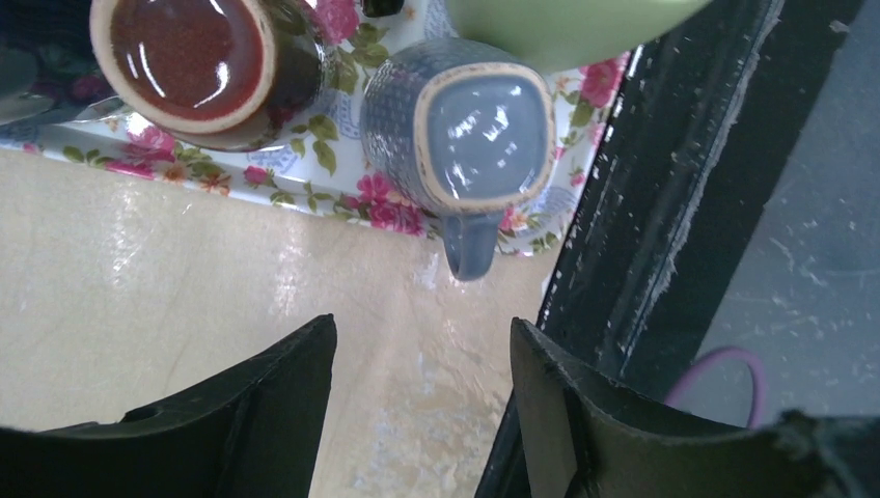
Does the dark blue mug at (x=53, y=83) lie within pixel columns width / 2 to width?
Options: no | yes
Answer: no
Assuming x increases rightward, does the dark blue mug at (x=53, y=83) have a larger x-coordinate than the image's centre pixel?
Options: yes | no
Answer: no
